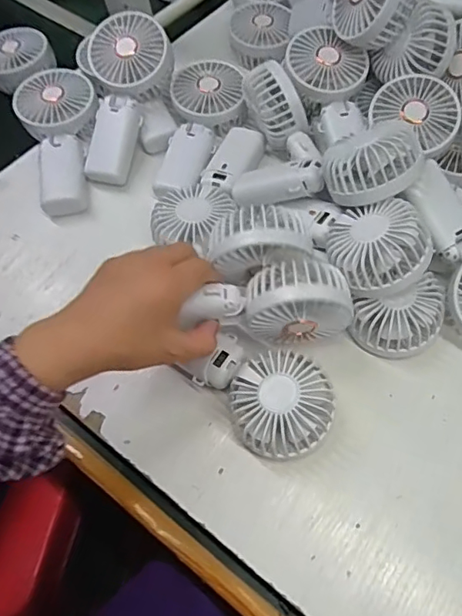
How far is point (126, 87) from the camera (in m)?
0.531
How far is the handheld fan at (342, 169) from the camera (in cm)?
46.9
